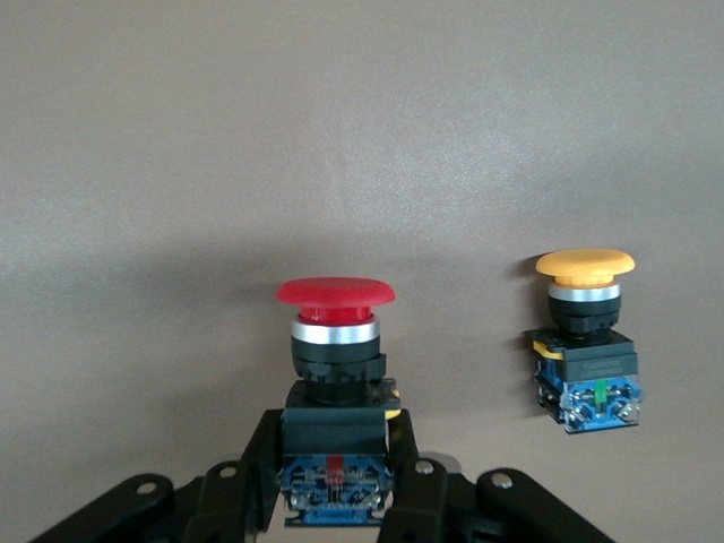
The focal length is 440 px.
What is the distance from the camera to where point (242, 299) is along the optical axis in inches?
8.01

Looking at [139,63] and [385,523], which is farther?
[139,63]

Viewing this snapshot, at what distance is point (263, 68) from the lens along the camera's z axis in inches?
7.57

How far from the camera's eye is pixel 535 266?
0.685ft

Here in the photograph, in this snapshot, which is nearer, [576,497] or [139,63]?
[139,63]

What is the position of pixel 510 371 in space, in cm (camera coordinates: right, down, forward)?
(7.2, 4.8, 21.4)

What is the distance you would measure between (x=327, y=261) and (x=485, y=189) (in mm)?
81

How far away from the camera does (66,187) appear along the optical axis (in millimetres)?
193

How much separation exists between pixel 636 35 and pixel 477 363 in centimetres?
16.9

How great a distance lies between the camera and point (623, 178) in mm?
206

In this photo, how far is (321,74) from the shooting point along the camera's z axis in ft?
0.636

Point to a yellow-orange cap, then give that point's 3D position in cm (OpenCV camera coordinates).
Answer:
(585, 265), at (9.3, -0.3, 18.4)

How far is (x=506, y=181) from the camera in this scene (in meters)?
0.204

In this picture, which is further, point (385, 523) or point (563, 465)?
point (563, 465)

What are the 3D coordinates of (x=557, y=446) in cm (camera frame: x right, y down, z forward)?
(9.8, 8.8, 22.0)

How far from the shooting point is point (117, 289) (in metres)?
0.200

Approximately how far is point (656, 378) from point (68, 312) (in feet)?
0.941

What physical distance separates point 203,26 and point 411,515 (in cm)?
20.2
